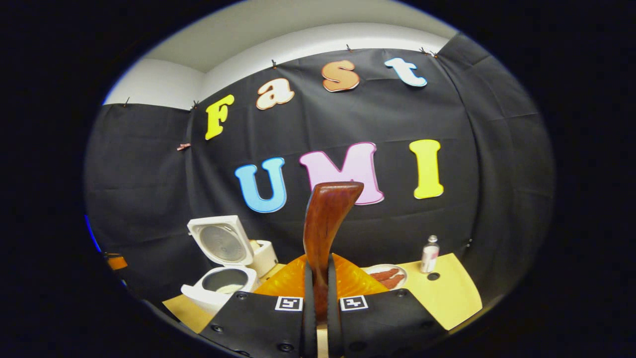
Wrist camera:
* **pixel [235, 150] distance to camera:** 0.854 m
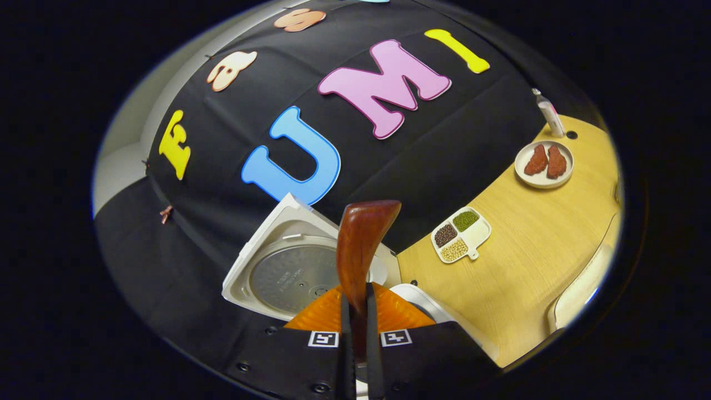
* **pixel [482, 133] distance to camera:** 0.467 m
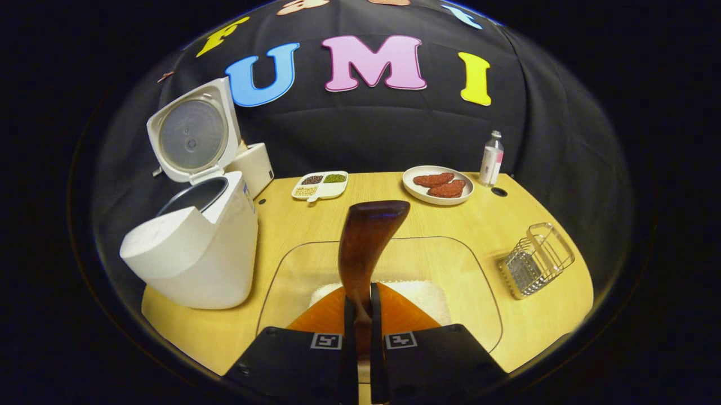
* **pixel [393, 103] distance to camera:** 0.535 m
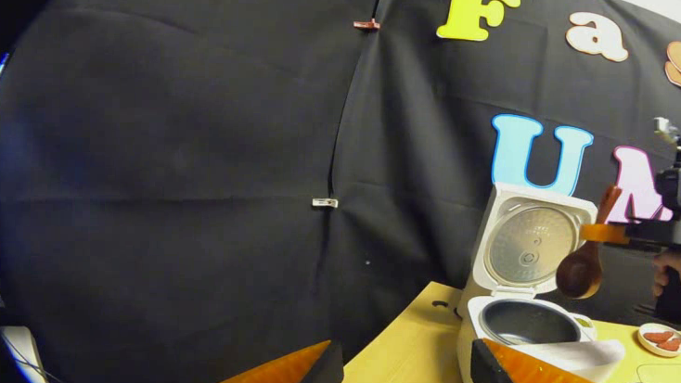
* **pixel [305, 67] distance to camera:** 0.824 m
